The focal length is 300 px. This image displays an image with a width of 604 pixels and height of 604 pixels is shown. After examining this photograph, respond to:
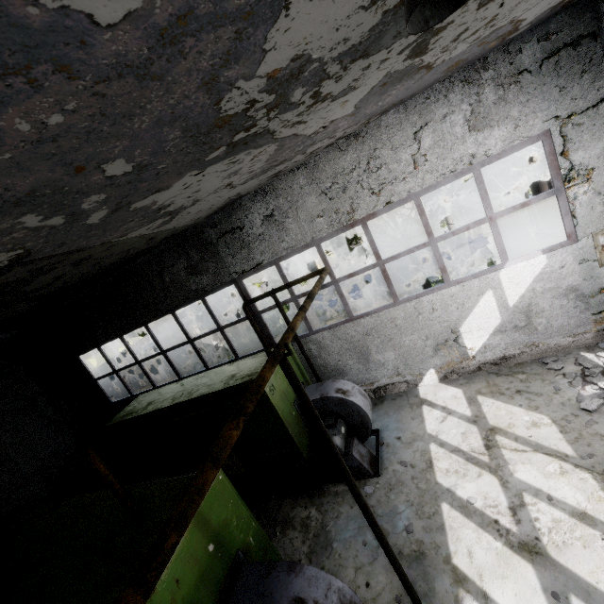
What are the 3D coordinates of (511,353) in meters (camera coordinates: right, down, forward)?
(5.43, 1.33, 7.81)

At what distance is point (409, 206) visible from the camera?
1093 inches

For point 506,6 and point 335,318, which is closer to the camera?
point 506,6

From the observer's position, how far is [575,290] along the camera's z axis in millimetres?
6961

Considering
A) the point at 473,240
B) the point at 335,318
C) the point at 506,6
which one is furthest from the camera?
the point at 473,240

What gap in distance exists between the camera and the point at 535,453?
5.64 m

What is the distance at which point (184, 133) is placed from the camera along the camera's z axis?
2.90m

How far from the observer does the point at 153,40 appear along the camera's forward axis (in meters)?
1.67

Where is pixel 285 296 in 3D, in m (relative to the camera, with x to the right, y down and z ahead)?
(-1.56, -0.49, 28.53)

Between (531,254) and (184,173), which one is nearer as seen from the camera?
(184,173)

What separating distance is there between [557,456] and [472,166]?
5.91 m

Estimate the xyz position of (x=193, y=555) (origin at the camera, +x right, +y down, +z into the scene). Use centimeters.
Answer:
(-133, 312, 372)

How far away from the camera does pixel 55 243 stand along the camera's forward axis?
4.12 meters

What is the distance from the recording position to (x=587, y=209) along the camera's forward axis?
6371 mm

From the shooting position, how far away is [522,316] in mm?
7434

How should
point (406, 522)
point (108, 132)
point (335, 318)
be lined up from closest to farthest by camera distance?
point (108, 132)
point (406, 522)
point (335, 318)

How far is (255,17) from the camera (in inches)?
74.1

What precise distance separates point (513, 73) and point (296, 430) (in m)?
8.55

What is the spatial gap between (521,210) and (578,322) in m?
15.7

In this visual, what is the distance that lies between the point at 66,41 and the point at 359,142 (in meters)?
6.44

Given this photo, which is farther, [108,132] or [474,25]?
[474,25]

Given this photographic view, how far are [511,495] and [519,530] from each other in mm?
574

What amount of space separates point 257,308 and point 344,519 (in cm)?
566
